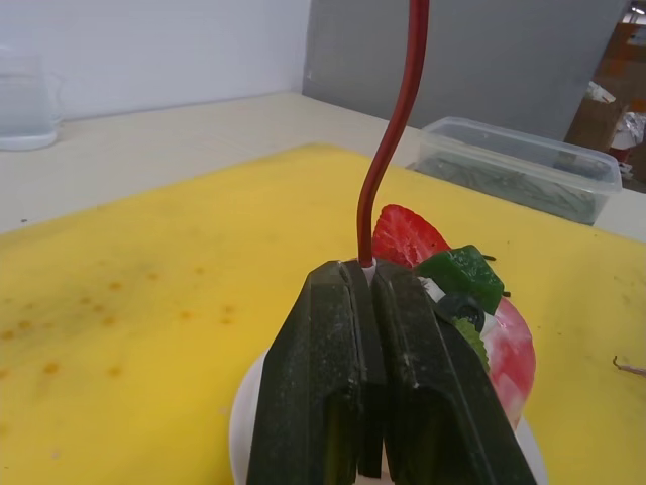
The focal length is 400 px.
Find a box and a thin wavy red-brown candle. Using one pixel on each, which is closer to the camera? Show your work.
Box: pixel (566, 181), depth ≈ 39.0 cm
Thin wavy red-brown candle: pixel (414, 68), depth ≈ 6.8 cm
Depths: 6.8 < 39.0
Answer: thin wavy red-brown candle
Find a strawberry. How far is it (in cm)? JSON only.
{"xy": [405, 239], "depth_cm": 13.9}
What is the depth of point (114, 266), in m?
0.245
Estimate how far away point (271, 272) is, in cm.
26.0
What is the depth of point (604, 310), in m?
0.269
